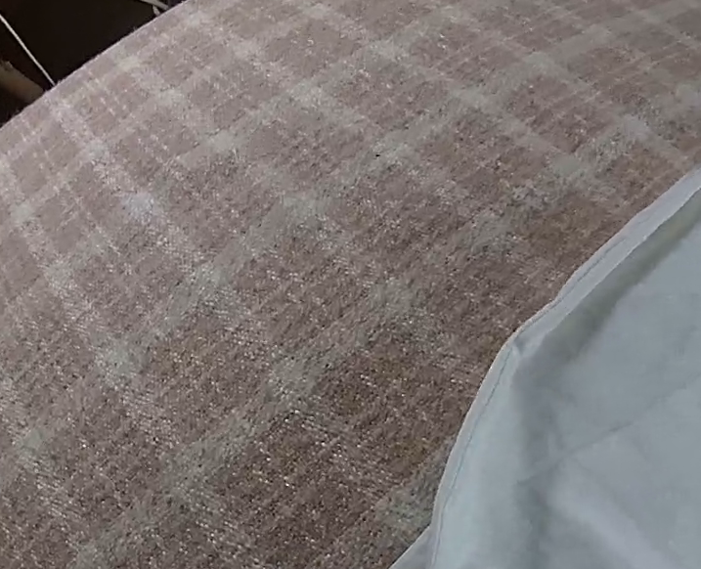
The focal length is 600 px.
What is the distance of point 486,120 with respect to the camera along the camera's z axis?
209 millimetres

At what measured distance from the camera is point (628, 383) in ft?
0.461

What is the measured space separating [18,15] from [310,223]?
127.3cm

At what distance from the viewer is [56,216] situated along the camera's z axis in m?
0.216

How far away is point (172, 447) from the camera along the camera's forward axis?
15.8cm

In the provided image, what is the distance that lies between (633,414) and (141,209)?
0.172 meters

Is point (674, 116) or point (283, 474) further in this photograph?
point (674, 116)

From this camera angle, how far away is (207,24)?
271mm

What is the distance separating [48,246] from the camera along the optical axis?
20.8cm

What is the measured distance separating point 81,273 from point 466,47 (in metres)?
0.170

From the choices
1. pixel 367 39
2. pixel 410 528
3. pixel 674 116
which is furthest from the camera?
pixel 367 39

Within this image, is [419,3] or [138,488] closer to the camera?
[138,488]

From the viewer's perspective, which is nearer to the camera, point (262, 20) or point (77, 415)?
point (77, 415)

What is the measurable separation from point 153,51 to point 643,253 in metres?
0.234

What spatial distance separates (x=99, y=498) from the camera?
15.3 cm

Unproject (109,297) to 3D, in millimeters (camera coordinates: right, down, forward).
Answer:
(-79, 1, 190)

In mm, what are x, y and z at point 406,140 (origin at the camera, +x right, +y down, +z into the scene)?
(18, -51, 207)

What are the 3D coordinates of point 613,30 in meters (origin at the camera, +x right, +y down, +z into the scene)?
(0.110, -0.121, 0.238)

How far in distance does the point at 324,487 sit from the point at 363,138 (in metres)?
0.122

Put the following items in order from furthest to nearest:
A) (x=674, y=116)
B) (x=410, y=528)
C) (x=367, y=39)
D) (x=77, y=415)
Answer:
(x=367, y=39) > (x=674, y=116) > (x=77, y=415) > (x=410, y=528)

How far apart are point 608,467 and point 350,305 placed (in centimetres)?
8.4

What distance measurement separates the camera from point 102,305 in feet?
0.618

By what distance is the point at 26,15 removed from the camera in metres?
1.061
